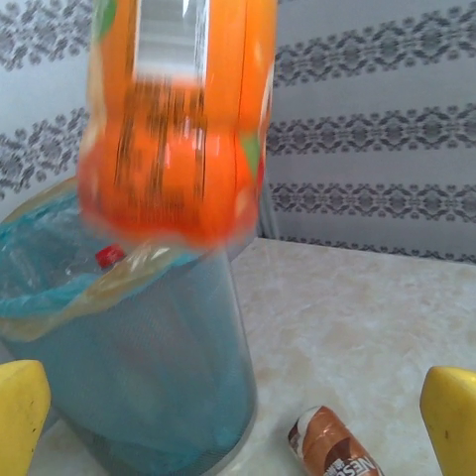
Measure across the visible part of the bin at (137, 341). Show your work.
Actual span: about 36.9 cm
Opposite edges: (19, 209), (242, 441)
Apparent span = sqrt((242 - 19)^2 + (441 - 209)^2) = 322 px
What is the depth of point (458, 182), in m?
0.642
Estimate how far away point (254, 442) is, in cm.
44.7
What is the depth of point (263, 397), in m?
0.499
